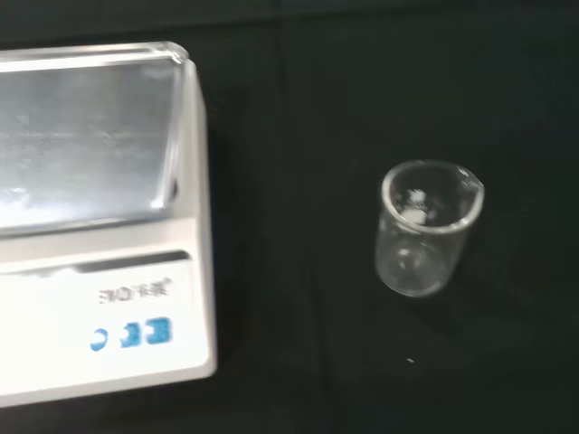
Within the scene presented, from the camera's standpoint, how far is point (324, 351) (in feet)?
1.080

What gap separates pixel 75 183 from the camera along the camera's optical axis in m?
0.324

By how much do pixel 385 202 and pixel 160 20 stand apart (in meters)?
0.351

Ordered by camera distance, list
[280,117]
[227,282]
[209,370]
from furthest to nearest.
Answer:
1. [280,117]
2. [227,282]
3. [209,370]

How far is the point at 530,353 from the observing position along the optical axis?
327 millimetres

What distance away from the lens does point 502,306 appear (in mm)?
346

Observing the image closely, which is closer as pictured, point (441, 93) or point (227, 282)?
point (227, 282)

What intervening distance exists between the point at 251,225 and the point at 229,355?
0.097 meters

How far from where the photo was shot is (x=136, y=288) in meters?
0.307

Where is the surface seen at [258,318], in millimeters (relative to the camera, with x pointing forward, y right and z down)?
(343, -21, 63)

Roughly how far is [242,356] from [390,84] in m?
0.275

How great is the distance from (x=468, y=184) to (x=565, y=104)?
206mm

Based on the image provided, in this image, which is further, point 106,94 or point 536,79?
point 536,79

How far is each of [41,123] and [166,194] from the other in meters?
0.106

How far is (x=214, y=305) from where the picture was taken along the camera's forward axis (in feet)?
1.145

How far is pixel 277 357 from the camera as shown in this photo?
327 millimetres

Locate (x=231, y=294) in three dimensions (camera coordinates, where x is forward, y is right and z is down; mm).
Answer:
(353, -39, 49)

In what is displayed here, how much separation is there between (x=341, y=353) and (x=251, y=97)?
9.53 inches

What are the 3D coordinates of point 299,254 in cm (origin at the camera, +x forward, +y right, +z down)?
(37.2, 0.5, 2.5)

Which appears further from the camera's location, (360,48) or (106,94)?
(360,48)

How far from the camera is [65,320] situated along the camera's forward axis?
30.1 cm

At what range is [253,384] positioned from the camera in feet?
1.041

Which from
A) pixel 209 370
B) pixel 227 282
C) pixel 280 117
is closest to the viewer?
pixel 209 370
